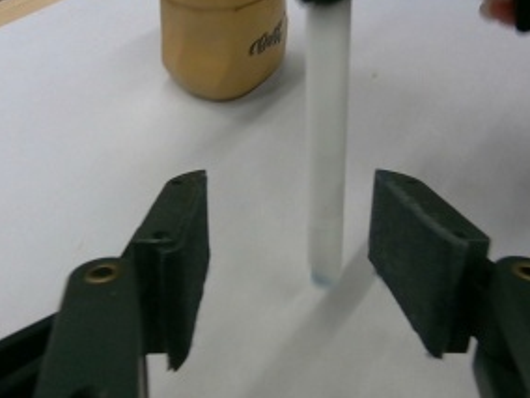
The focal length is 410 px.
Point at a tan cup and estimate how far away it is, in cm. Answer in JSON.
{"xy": [223, 15], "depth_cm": 22.0}
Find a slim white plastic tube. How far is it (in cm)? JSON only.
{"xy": [327, 62], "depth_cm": 12.4}
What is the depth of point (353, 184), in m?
0.21
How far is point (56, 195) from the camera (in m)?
0.22
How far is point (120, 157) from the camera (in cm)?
23.4
